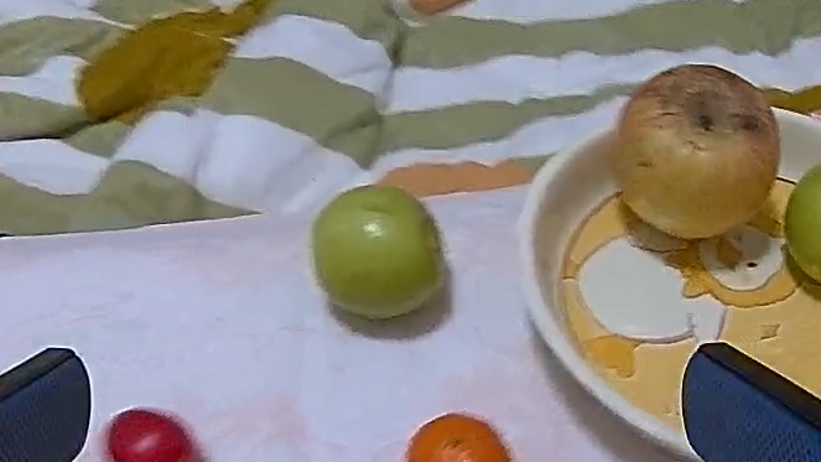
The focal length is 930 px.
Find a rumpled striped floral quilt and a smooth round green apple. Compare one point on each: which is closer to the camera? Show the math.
Rumpled striped floral quilt: pixel (141, 27), depth ≈ 85.4 cm
Smooth round green apple: pixel (377, 250), depth ≈ 34.6 cm
Depths: 34.6 < 85.4
Closer to the camera: smooth round green apple
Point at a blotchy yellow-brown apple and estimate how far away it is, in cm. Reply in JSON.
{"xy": [695, 151], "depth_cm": 34.9}
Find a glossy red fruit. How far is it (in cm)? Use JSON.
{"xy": [154, 451], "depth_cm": 29.6}
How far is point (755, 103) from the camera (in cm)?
36.1
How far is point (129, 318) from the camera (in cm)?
36.8
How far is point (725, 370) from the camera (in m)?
0.12
